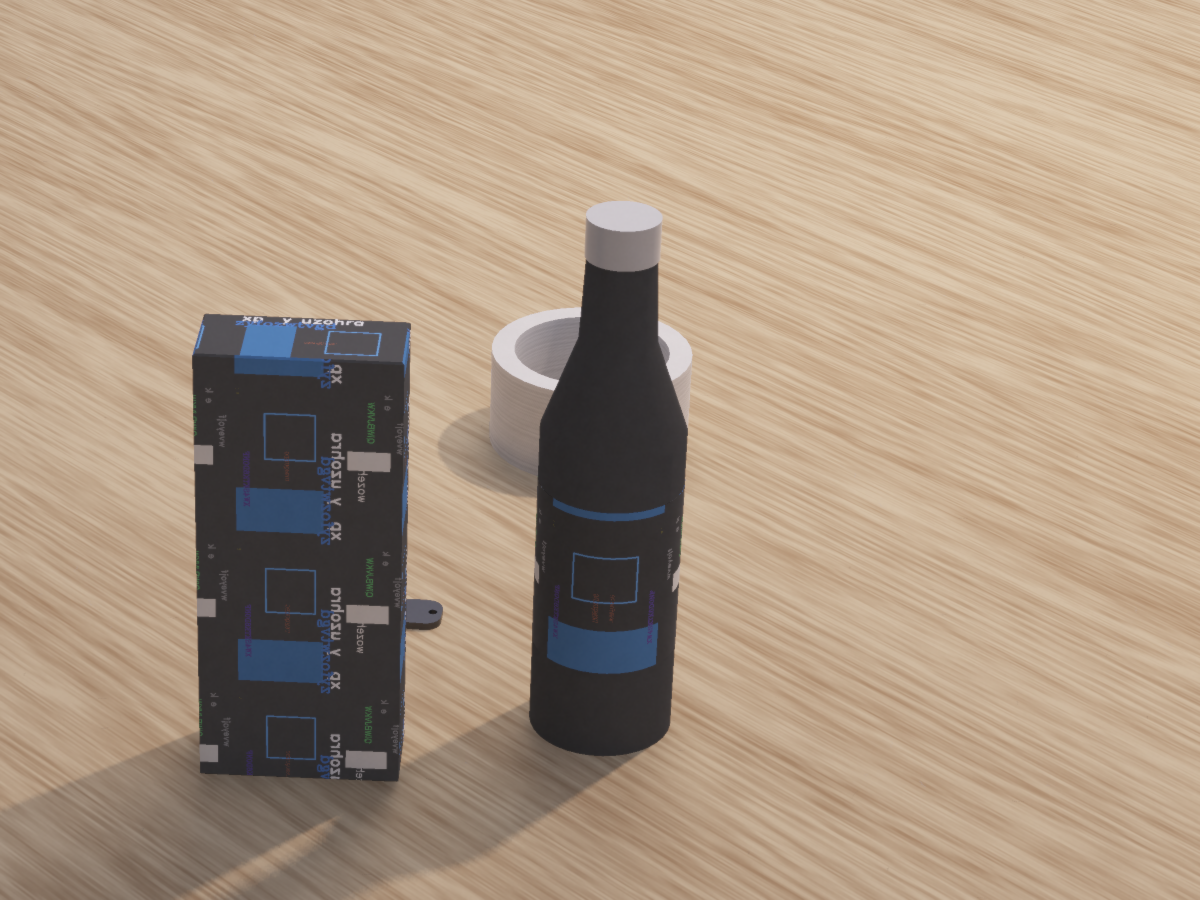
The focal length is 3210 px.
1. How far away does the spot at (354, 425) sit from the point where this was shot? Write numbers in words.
one hundred twenty-three centimetres
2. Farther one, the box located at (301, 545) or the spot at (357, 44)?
the spot at (357, 44)
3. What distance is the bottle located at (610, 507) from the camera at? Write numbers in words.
one hundred twenty-eight centimetres
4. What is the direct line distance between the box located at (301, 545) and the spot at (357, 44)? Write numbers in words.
eighty-five centimetres
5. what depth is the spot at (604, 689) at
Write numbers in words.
one hundred thirty-two centimetres
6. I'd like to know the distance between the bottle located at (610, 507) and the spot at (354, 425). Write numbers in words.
eleven centimetres
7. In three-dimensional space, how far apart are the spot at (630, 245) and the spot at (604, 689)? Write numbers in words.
nineteen centimetres
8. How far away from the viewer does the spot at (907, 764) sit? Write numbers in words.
one hundred thirty-four centimetres
